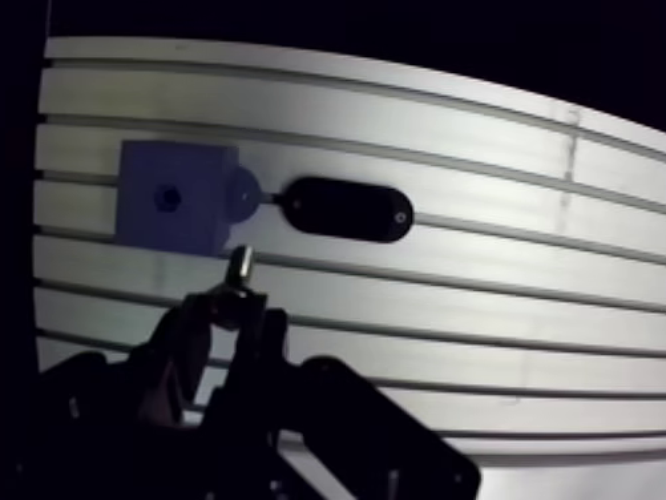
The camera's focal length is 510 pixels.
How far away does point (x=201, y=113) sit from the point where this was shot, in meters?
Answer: 0.391 meters
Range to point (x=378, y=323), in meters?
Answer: 0.434 meters
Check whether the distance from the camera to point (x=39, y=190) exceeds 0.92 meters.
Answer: no
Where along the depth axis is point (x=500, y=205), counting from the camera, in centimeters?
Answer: 41.7 centimeters
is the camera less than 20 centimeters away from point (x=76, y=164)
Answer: no
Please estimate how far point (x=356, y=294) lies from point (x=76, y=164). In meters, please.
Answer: 0.266 meters
